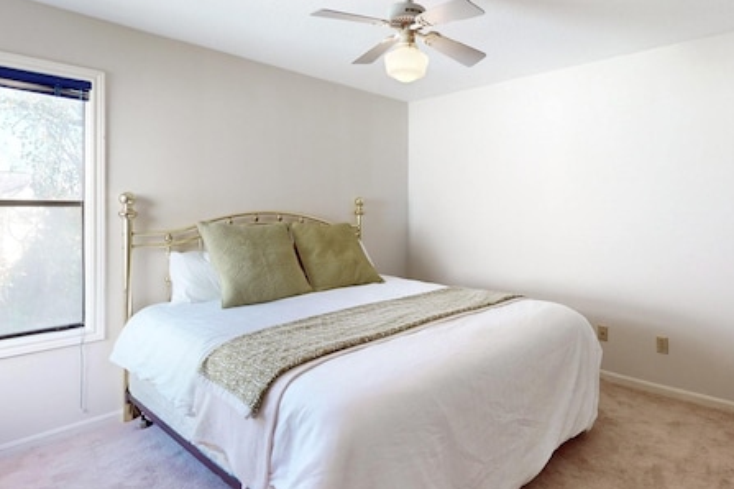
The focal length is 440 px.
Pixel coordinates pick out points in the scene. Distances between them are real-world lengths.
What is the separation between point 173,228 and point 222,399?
1.69 metres

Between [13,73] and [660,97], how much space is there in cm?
400

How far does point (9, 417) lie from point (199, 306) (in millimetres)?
1092

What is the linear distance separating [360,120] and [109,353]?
275 cm

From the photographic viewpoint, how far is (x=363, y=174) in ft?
14.2

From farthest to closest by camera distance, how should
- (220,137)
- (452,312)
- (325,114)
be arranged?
(325,114), (220,137), (452,312)

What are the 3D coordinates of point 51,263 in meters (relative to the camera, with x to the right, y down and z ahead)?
(-1.82, 0.10, 2.78)

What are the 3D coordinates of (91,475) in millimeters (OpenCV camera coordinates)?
(-1356, 1139, 2427)

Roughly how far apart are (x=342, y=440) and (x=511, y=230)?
2.91 meters

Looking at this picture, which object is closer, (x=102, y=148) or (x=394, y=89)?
(x=102, y=148)

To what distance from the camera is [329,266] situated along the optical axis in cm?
331

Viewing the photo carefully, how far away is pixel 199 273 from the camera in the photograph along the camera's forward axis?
9.79 feet

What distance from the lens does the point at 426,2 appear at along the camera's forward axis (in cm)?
238

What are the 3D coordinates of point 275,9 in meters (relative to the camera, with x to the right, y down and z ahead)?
(-0.52, -1.37, 2.56)

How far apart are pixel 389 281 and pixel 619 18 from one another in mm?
2377

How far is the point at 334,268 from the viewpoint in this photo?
332 cm

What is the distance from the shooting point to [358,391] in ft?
5.02

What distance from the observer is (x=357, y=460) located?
1.40 m

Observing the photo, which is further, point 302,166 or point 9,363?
point 302,166

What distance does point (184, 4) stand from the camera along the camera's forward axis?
254cm

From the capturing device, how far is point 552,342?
217 centimetres

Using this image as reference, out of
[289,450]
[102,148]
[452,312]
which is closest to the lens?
[289,450]
